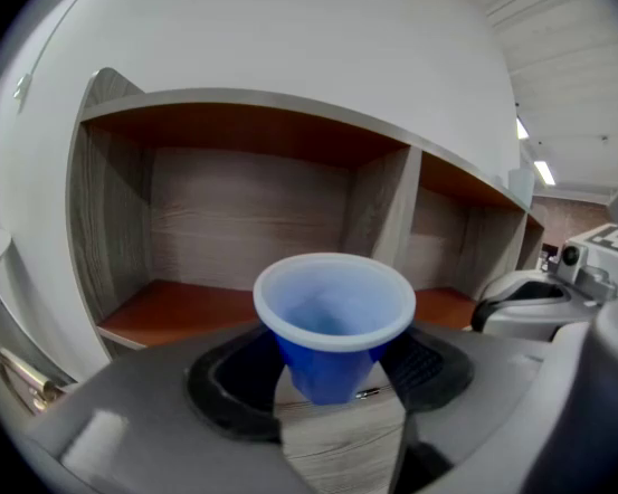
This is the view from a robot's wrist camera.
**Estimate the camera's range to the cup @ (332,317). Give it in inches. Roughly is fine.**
4 inches.

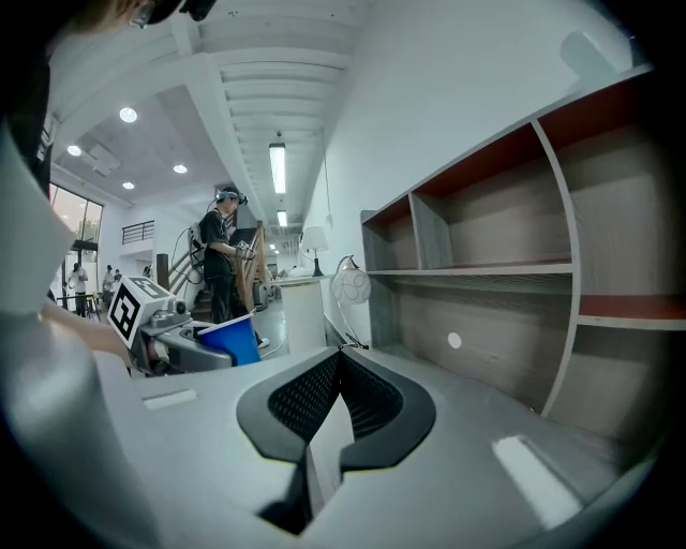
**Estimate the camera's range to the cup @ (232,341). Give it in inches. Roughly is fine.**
6 inches.

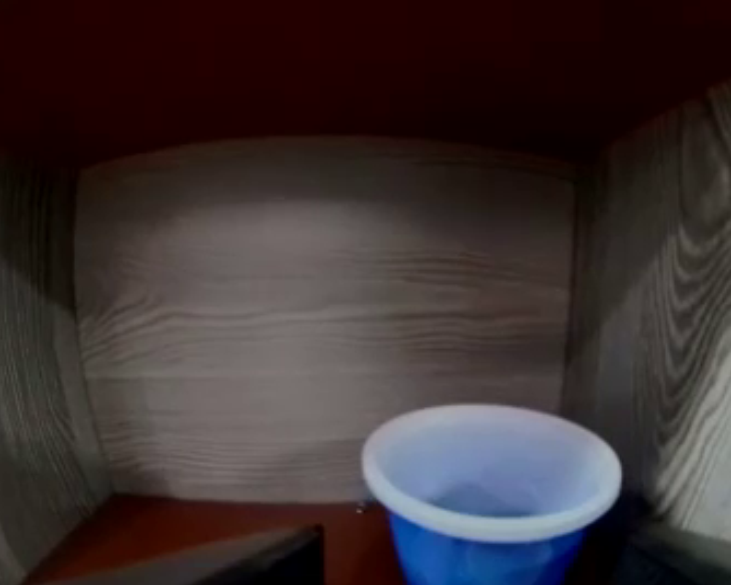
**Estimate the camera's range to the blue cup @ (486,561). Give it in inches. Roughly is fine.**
2 inches.

